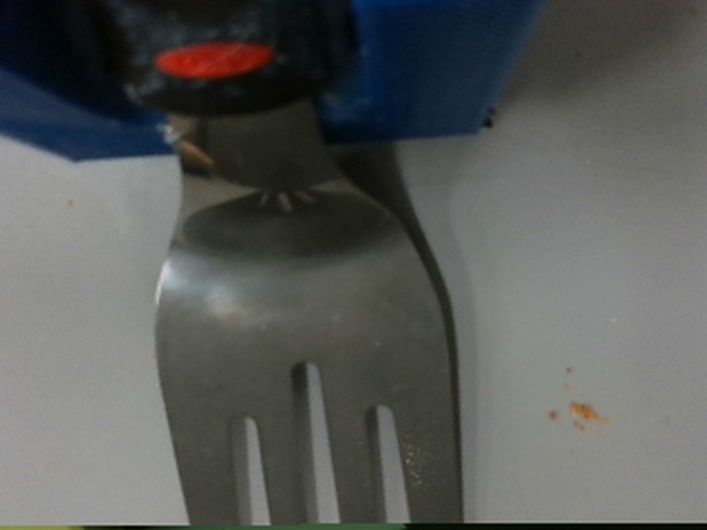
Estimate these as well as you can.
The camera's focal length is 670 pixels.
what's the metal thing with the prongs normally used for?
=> eating or picking up food
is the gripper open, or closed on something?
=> closed on something
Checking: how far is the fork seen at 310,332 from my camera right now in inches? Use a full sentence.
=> The camera sees the fork seen at 310,332 at a depth of 3.8 inches.
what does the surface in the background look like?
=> plain, light grey, a few crumbs
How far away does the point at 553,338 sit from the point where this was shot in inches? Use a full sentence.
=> The camera is separated from the point at 553,338 by 4.0 inches.
